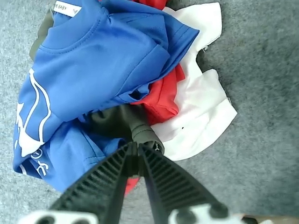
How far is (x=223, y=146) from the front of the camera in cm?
25.0

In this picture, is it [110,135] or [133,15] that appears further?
[110,135]

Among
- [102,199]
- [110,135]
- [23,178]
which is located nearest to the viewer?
[102,199]

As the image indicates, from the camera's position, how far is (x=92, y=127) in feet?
0.733

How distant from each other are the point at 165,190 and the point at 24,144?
7.20 inches

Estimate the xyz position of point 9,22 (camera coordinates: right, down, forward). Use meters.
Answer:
(-0.231, -0.149, 0.348)

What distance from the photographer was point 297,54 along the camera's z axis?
0.227m

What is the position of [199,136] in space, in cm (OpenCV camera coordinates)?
(5.9, 2.7, 24.3)

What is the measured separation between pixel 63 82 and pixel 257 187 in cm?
23.5

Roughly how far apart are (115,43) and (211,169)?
0.180 m

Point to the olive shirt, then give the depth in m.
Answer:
(123, 122), 0.222 m

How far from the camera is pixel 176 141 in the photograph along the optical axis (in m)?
0.239

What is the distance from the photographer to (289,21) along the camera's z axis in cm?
22.9

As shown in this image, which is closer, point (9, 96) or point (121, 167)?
point (121, 167)

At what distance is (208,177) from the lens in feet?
0.837

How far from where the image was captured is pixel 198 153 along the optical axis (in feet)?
0.843

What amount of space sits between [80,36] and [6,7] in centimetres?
25.6

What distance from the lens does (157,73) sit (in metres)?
0.180
